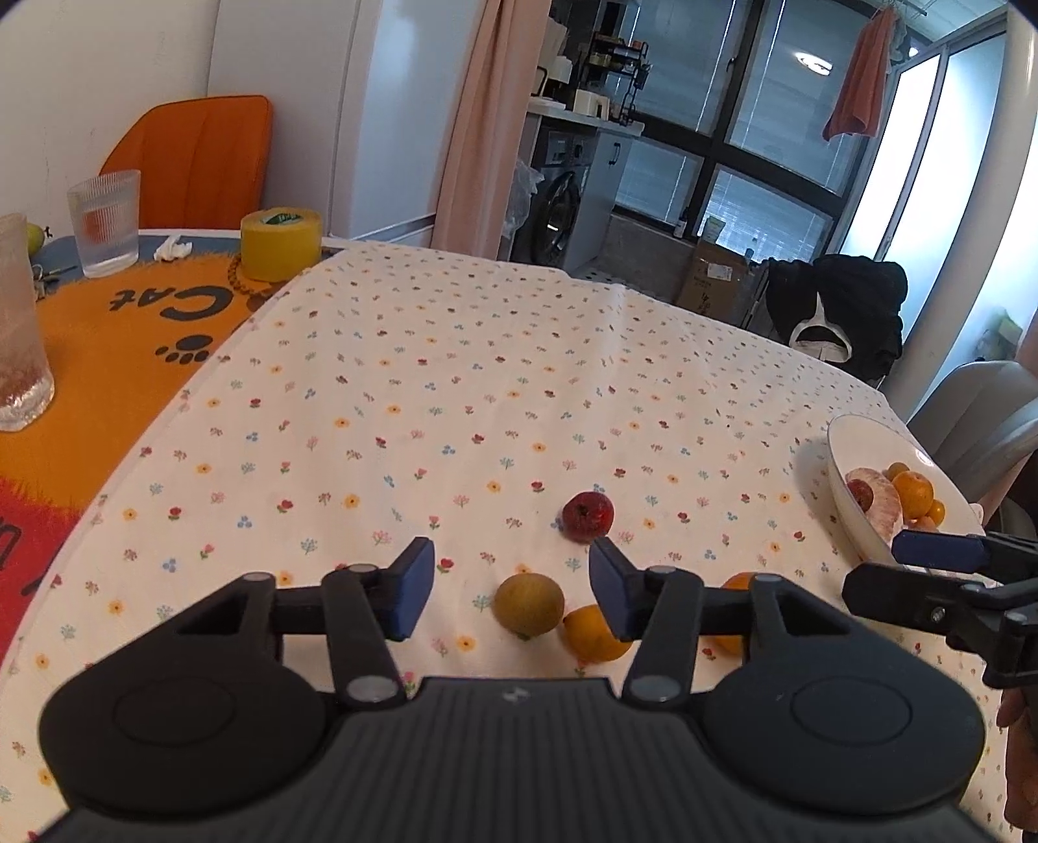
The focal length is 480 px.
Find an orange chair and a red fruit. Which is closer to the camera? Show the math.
Orange chair: at (194, 155), depth: about 71.0 cm
Red fruit: at (587, 515), depth: about 22.6 cm
Compare the depths: 22.6 < 71.0
Closer: red fruit
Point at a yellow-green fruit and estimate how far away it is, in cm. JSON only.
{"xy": [529, 605], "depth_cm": 18.0}
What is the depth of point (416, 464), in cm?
24.9
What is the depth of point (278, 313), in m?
0.312
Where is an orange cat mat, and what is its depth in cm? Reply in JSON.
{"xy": [130, 338], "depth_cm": 27.8}
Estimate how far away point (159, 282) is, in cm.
34.5
